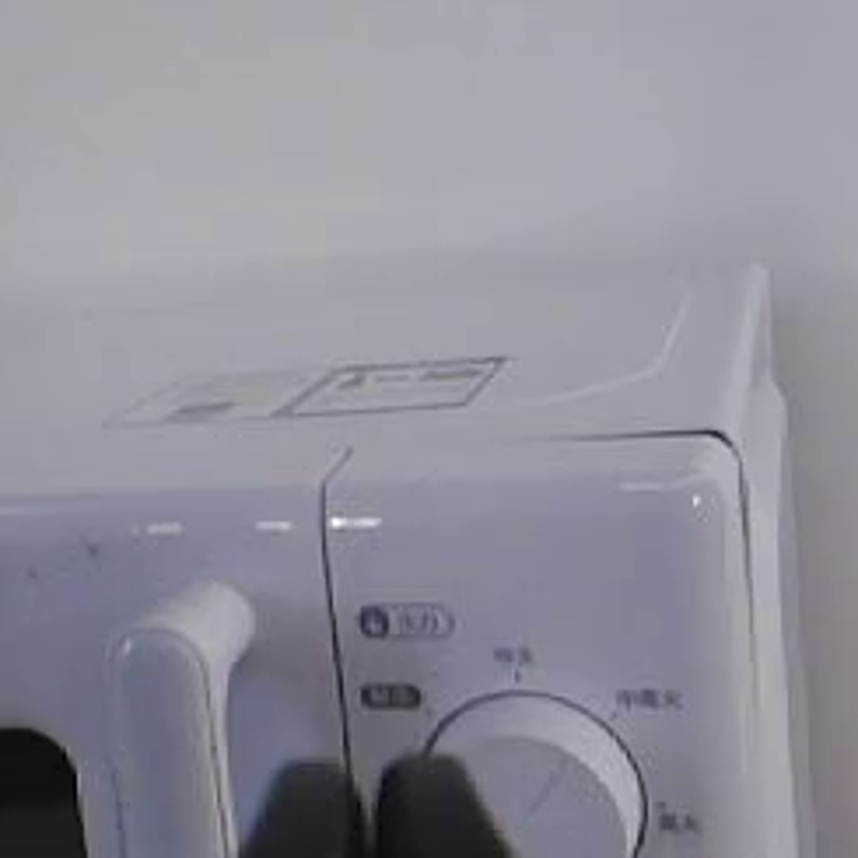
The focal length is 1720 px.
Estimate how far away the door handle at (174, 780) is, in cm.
34.1
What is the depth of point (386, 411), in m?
0.404
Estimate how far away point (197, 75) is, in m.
0.661
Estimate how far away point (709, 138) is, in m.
0.623
